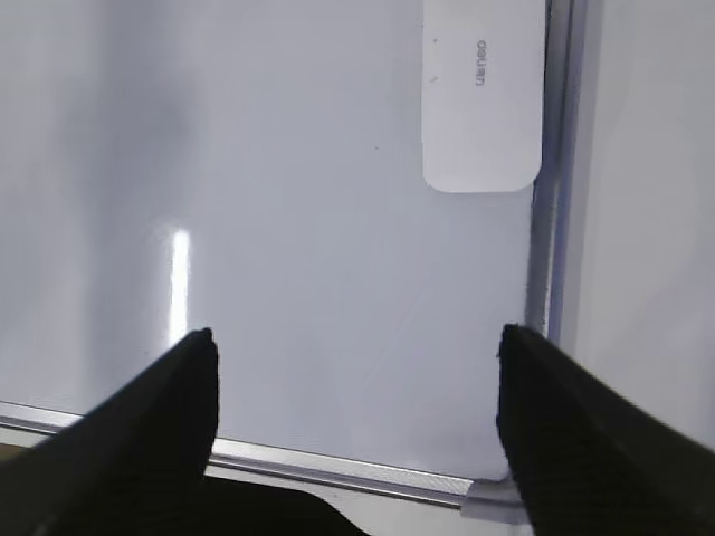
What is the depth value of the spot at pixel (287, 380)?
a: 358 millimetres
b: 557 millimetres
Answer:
a
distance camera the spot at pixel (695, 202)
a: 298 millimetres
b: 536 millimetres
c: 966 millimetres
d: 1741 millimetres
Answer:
a
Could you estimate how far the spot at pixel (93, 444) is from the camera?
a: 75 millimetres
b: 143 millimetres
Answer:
a
